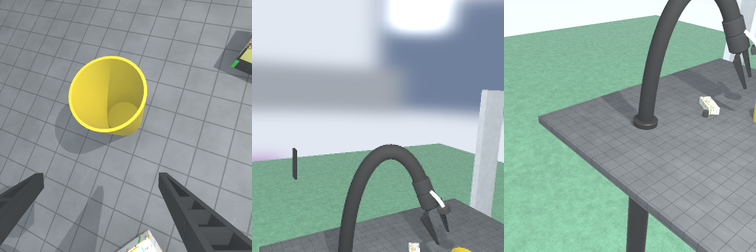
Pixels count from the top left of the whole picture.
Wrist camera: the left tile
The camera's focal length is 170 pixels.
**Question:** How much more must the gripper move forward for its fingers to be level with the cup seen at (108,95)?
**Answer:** 13.7 cm

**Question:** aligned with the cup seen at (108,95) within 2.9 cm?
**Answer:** no

